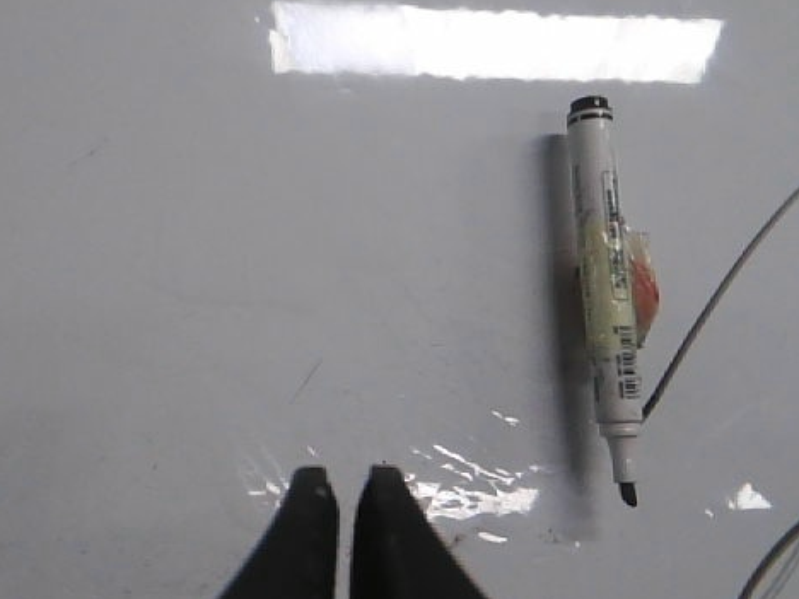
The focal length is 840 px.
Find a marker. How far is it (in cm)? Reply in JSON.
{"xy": [601, 246], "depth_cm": 27.9}
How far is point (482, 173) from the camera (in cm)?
29.6
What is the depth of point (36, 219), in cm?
26.7
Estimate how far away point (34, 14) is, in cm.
26.9
